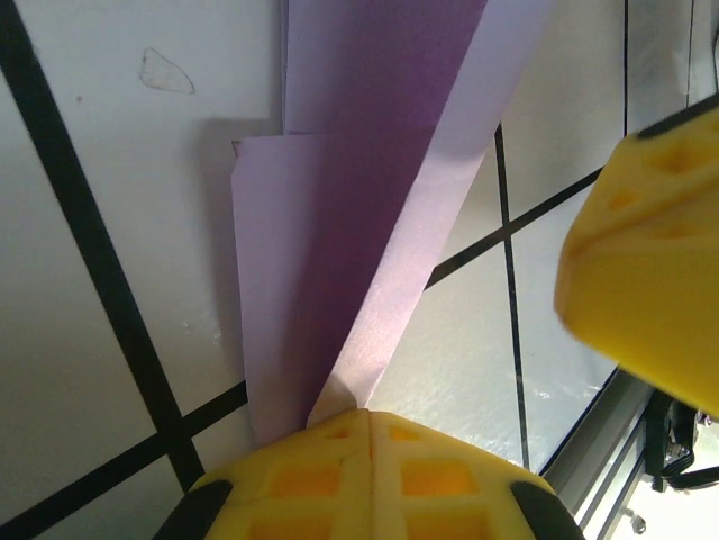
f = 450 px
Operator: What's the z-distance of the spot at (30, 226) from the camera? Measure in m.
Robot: Approximately 0.052 m
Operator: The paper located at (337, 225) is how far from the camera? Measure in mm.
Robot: Approximately 83 mm
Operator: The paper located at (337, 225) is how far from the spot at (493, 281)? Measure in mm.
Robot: Approximately 62 mm
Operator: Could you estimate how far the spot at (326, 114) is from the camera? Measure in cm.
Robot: Approximately 7.9 cm
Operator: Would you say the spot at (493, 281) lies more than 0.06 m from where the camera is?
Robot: Yes
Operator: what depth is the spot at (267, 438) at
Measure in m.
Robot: Approximately 0.079 m
